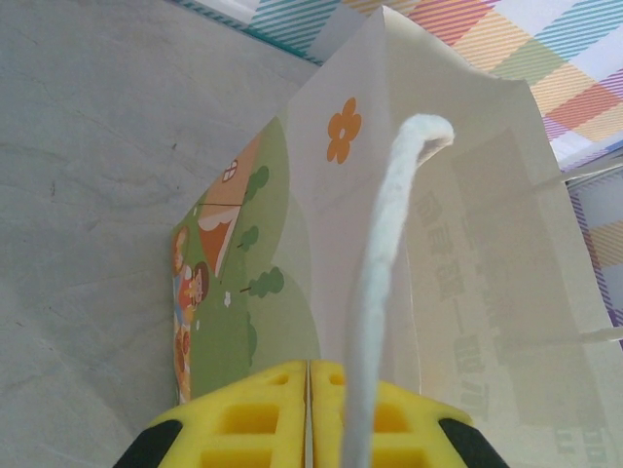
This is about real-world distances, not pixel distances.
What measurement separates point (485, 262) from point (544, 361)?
58 mm

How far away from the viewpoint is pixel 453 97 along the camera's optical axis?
18.2cm

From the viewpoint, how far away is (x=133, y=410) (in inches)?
11.33

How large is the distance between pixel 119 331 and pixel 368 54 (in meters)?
0.276

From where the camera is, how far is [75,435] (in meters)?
0.265

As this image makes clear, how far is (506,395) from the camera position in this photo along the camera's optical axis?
0.201 metres

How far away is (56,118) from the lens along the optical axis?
0.331 meters

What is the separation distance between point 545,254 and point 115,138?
353 millimetres

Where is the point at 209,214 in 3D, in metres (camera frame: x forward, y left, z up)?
(0.248, 0.062, 0.013)

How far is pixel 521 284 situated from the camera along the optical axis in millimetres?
205

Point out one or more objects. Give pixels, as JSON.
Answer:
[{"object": "twisted white handle", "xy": [384, 283]}]

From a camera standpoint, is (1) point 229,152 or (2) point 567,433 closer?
(2) point 567,433

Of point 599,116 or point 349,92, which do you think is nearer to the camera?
point 349,92

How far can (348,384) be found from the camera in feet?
0.249

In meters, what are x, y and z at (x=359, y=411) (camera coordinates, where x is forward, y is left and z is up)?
(0.068, -0.010, -0.032)

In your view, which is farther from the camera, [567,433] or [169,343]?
[169,343]

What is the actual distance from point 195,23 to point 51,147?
0.761ft

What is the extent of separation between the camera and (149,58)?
399 mm
